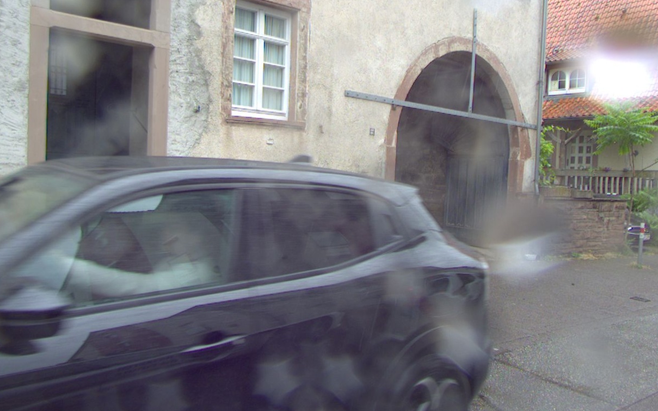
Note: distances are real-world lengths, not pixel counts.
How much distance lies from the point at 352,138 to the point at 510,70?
4598 millimetres

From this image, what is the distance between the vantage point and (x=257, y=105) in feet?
23.3

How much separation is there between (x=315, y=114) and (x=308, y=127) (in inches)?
8.5

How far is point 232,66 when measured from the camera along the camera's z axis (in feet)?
22.7

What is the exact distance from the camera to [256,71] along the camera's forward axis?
23.0 feet

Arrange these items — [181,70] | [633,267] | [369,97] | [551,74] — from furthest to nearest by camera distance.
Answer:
1. [551,74]
2. [633,267]
3. [369,97]
4. [181,70]

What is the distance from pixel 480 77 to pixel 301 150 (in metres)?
5.62

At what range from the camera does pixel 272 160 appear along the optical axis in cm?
708

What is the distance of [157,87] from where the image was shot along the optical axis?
5916mm

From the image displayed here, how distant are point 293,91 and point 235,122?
1073 mm

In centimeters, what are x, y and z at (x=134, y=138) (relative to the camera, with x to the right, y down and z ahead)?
(-274, -91, 731)

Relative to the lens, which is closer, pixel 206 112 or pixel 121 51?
pixel 206 112

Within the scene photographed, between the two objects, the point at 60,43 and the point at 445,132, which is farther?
the point at 445,132

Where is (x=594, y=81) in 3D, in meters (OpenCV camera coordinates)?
(9.91, -4.52, 20.95)

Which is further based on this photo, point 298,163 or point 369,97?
point 369,97

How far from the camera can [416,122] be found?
13.1 meters

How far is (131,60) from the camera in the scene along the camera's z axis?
739 cm

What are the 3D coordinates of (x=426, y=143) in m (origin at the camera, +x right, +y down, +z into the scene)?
(2.29, -1.43, 12.94)

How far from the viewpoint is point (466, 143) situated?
470 inches

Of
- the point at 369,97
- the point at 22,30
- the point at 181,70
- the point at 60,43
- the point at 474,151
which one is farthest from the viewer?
the point at 474,151

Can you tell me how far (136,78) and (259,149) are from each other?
209 centimetres

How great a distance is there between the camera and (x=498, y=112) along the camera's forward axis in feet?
38.1

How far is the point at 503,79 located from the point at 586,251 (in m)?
4.40
